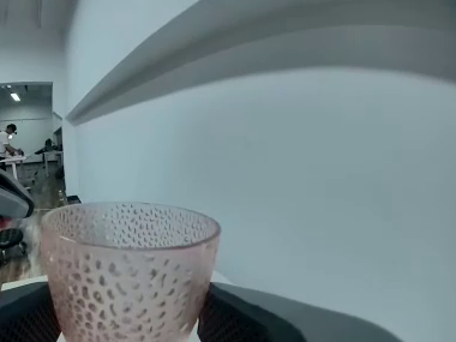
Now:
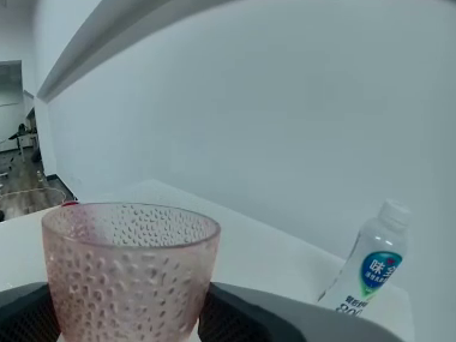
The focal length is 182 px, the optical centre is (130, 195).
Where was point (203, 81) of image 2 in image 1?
[234, 157]
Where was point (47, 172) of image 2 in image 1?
[69, 192]
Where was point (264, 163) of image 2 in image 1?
[284, 257]
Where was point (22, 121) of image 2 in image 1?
[49, 136]
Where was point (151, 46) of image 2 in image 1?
[183, 103]
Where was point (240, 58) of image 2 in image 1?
[277, 143]
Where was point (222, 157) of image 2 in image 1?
[244, 239]
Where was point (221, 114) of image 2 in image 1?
[249, 197]
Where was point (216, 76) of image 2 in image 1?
[249, 156]
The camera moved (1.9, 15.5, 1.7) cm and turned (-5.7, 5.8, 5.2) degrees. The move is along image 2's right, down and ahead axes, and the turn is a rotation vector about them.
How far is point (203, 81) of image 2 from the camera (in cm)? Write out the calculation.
Match in image 1: (234, 157)
Lens distortion: too large to triangulate
Estimated depth ≈ 45.9 cm
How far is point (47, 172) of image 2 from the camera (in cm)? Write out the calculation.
Match in image 1: (69, 192)
Lens distortion: small
Corrected for the turn = (69, 192) rotated by (5.7, -5.8, -5.2) degrees = (46, 180)
Disparity in y = 180 − 172 = 8 px, too small to triangulate
Estimated depth ≈ 318.7 cm
